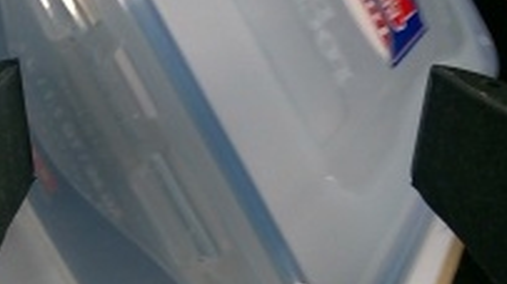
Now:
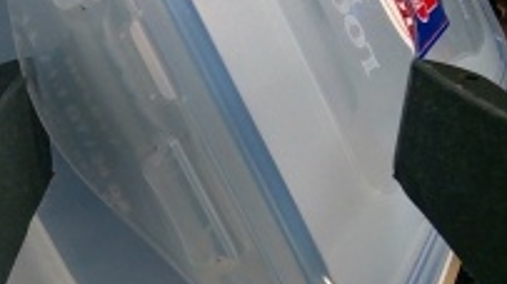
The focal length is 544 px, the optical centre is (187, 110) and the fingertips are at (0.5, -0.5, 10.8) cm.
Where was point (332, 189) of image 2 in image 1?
[305, 194]
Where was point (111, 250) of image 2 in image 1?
[109, 253]
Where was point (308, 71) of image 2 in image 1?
[278, 85]
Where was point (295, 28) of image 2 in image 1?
[266, 46]
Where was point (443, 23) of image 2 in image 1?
[420, 30]
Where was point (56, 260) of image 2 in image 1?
[59, 263]
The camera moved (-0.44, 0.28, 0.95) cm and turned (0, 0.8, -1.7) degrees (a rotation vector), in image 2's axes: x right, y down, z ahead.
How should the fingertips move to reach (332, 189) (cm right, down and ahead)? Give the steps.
In image 1: (305, 194)
Lens distortion: small
Corrected for the turn = (305, 194) rotated by (0, -0.8, 1.7) degrees = (295, 197)
Disparity in x = 295 - 332 = -37 px
Pixels from centre = 295 - 187 = 108 px
Depth = (focal length * move right - pixels from centre * move ahead) / disparity = (544 * (-0.44) - 108 * 0.95) / (-37) = (-239.36 - 102.6) / (-37) = -341.96 / (-37) = 9.2 cm
Right of the camera = (x - centre x) * depth / focal length = (332 - 187) * 9.2 / 544 = 2.5 cm
Down from the camera = (y - centre y) * depth / focal length = (189 - 110) * 9.2 / 544 = 1.3 cm
Offset = (right, down, depth) - fingertips = (2.5, 1.3, 9.2) - (0.5, -0.5, 10.8) = (2.0, 1.8, -1.6) cm
Is that point where the fingertips would close? maybe
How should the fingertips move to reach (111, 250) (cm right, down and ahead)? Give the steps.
In image 1: (109, 253)
Lens distortion: small, but there's too little parallax to triangulate reliably
Estimated depth: about 11.2 cm
Right of the camera = (x - centre x) * depth / focal length = (111 - 187) * 11.2 / 544 = -1.6 cm
Down from the camera = (y - centre y) * depth / focal length = (250 - 110) * 11.2 / 544 = 2.9 cm
Offset = (right, down, depth) - fingertips = (-1.6, 2.9, 11.2) - (0.5, -0.5, 10.8) = (-2.1, 3.4, 0.4) cm
Is that point where the fingertips would close? no
